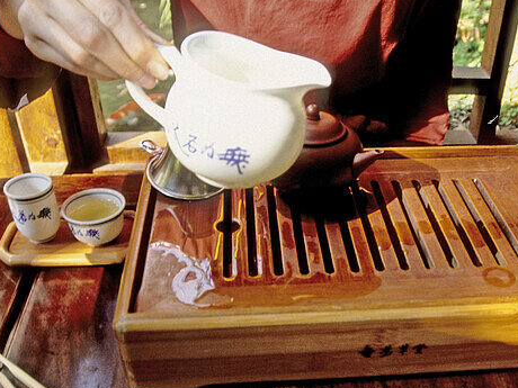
the bamboo tea tray at (374, 277) distance from the point at (373, 321): 39 mm
depth to the white porcelain pitcher: 431 mm
viewer distance to the bamboo tea tray at (374, 277): 494 mm
farther target (the point at (30, 335), the point at (373, 321)): the point at (30, 335)
est. distance the white porcelain pitcher at (234, 108) to the point at (30, 335): 247 mm
the point at (36, 220) depth value: 600 mm
